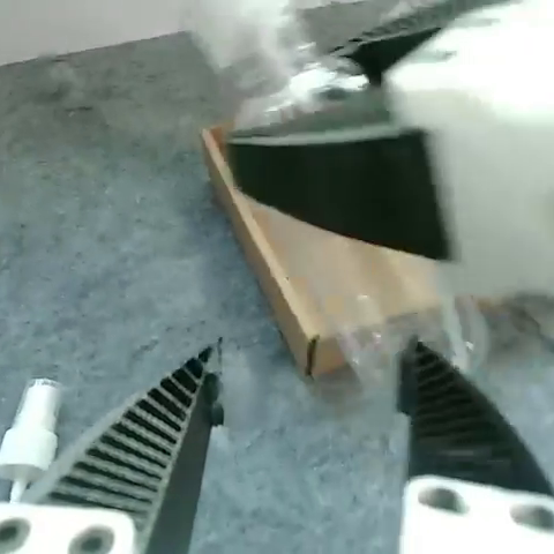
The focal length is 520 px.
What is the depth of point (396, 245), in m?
0.092
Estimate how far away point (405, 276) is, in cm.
28.2
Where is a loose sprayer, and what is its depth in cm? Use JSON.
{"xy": [25, 436], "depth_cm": 22.1}
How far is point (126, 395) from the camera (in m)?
0.250
